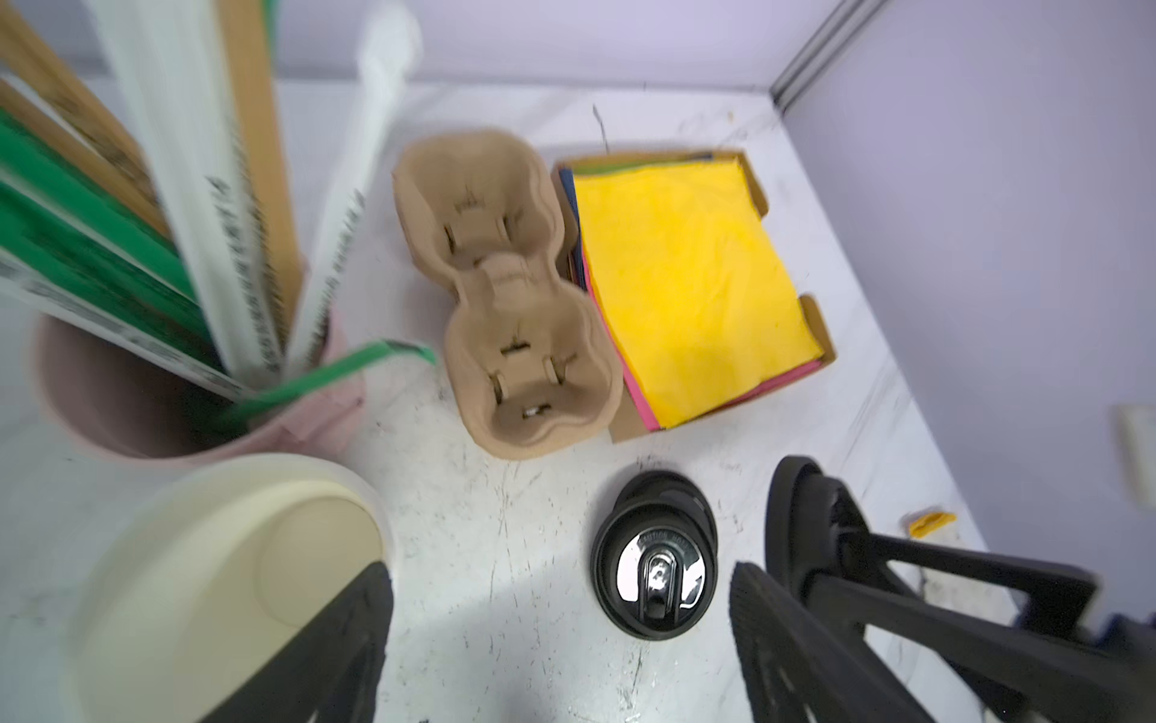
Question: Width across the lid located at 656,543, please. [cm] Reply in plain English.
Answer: Measured across, the lid located at 656,543 comes to 8.6 centimeters.

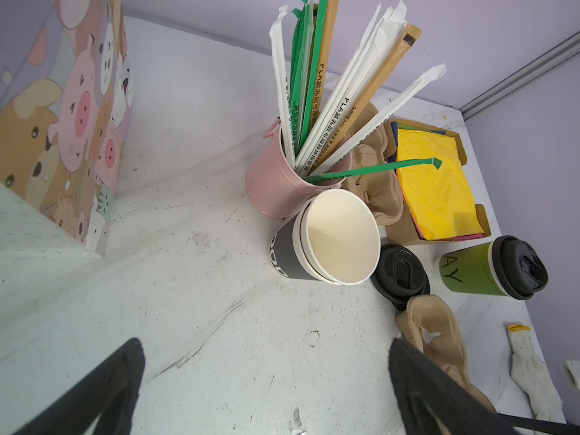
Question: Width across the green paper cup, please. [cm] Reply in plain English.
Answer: Measured across, the green paper cup comes to 8.0 centimeters.

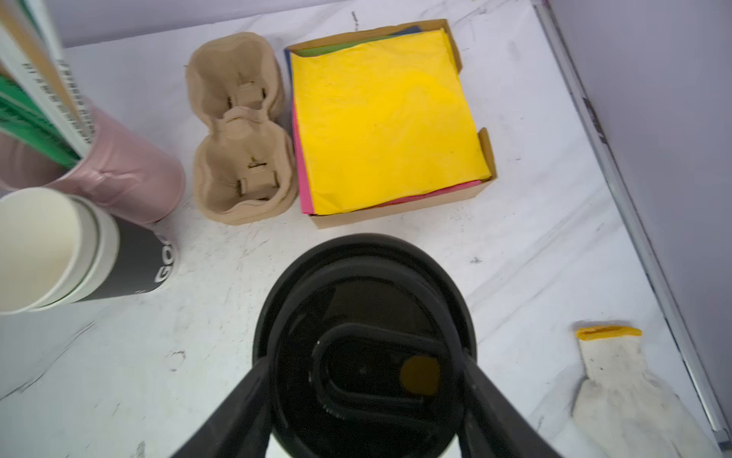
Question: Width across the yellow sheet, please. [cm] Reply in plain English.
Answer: Measured across, the yellow sheet comes to 19.9 centimeters.

